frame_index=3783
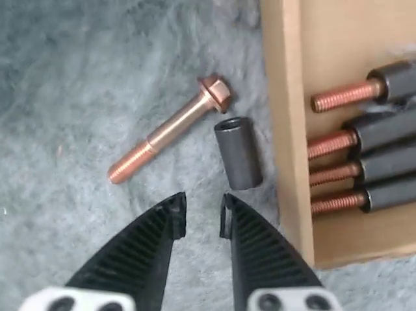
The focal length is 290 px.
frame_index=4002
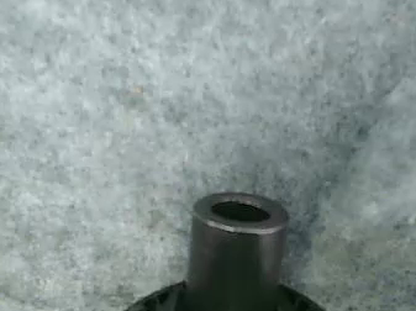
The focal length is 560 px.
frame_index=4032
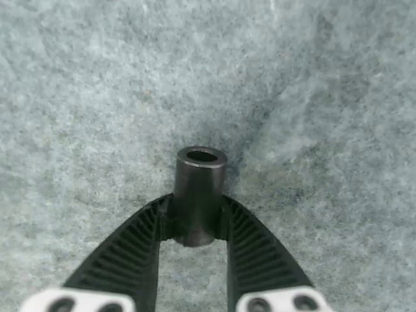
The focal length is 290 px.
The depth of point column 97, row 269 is 81 mm.
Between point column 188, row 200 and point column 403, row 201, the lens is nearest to point column 188, row 200.
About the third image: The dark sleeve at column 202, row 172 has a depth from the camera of 99 mm.
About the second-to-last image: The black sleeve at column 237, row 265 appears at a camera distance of 99 mm.
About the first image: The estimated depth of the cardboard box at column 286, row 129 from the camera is 121 mm.
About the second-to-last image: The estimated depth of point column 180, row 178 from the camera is 122 mm.
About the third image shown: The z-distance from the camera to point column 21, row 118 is 117 mm.
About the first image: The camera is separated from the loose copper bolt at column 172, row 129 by 139 mm.
